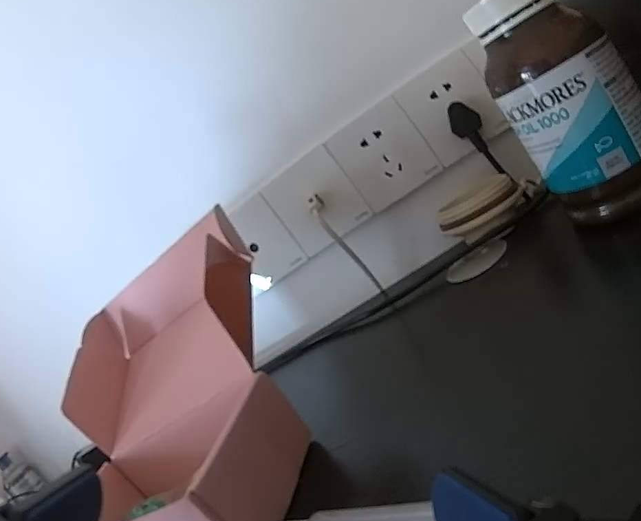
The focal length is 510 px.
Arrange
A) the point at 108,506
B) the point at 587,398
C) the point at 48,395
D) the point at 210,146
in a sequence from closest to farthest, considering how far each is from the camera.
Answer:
1. the point at 587,398
2. the point at 108,506
3. the point at 210,146
4. the point at 48,395

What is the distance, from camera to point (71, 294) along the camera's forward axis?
62.7 centimetres

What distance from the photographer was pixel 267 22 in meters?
0.490

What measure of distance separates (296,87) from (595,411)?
1.390ft

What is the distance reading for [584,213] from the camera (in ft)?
1.040

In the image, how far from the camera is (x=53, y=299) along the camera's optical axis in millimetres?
637

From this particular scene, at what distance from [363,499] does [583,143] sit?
249 millimetres

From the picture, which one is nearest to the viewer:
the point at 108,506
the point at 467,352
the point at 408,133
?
the point at 467,352

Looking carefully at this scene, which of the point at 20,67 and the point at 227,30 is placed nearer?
the point at 227,30

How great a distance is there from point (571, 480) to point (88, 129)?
0.595 metres

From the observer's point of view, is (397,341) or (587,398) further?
(397,341)

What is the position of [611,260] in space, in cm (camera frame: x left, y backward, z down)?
(-17.6, -27.4, -0.7)

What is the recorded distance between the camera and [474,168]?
489 mm

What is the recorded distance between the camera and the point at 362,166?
51.0 cm

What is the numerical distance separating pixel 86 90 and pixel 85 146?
70 mm

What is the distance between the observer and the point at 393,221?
0.520 meters

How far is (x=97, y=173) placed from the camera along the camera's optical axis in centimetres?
57.2

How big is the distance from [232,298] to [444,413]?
0.171m

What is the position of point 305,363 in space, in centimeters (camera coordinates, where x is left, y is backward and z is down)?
(1.4, -47.3, 9.6)

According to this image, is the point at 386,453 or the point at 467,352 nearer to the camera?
the point at 386,453

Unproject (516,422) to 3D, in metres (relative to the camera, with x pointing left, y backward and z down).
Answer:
(-0.090, -0.209, 0.069)

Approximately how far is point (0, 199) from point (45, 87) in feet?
0.577

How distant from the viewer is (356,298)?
0.549 meters
